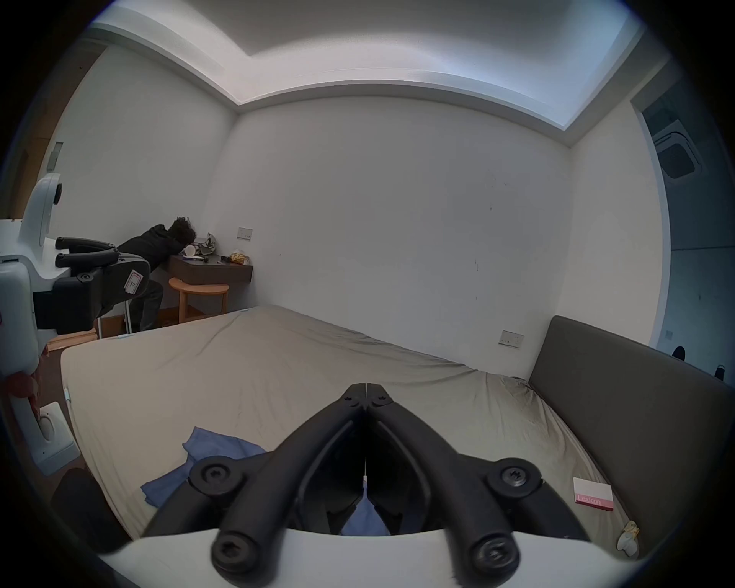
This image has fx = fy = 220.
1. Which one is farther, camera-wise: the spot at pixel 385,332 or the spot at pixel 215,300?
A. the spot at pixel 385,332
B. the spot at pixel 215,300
B
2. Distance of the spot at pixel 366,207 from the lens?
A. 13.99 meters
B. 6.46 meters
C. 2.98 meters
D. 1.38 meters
D
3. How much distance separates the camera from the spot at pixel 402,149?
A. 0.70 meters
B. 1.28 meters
B
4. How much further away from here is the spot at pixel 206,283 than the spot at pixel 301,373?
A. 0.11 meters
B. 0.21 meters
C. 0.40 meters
C
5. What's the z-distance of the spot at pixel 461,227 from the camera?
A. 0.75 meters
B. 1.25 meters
B
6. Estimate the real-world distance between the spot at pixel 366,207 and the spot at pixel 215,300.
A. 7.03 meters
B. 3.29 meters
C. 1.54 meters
C
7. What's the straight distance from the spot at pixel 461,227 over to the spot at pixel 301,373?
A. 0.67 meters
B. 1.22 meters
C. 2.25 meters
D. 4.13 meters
B
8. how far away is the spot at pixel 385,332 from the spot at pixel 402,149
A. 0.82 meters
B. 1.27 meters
B
